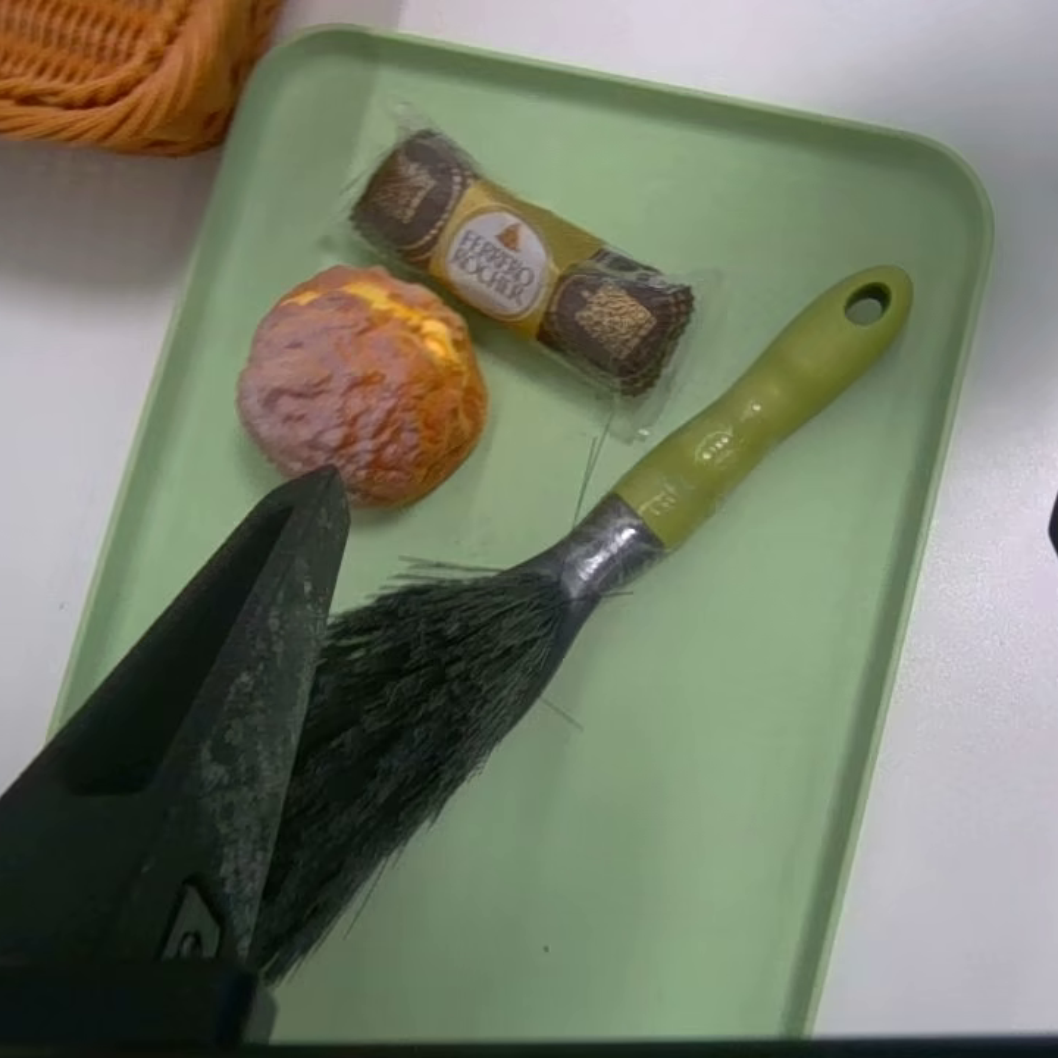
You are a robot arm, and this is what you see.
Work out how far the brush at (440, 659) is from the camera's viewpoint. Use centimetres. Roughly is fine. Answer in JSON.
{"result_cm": 24}
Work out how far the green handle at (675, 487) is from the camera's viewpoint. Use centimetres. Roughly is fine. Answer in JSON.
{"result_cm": 29}
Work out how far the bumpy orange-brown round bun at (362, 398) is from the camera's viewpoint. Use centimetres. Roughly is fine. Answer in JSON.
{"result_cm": 27}
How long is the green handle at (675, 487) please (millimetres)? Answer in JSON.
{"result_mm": 114}
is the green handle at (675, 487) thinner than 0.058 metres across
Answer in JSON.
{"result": true}
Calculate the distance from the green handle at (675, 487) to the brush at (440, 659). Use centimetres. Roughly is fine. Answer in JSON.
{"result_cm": 9}
